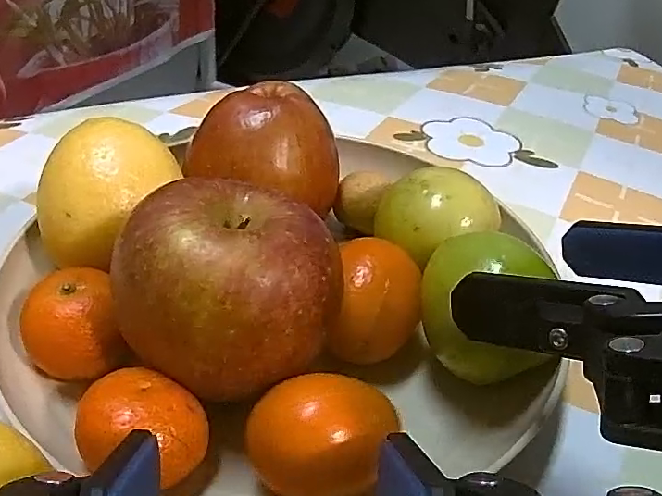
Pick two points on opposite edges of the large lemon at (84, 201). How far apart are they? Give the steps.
True span ≈ 5.5 cm
Edges: (47, 250), (143, 128)
Span in the image = sqrt((143 - 47)^2 + (250 - 128)^2) = 155 px
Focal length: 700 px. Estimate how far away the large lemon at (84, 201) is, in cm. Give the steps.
Depth = focal length * true span / span in the image = 700 * 5.5 / 155 = 24.8 cm
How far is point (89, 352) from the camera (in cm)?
20.8
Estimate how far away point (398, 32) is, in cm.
119.9
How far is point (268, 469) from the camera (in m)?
0.171
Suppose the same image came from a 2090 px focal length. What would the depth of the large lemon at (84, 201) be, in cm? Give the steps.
Depth = focal length * true span / span in the image = 2090 * 5.5 / 155 = 74.2 cm
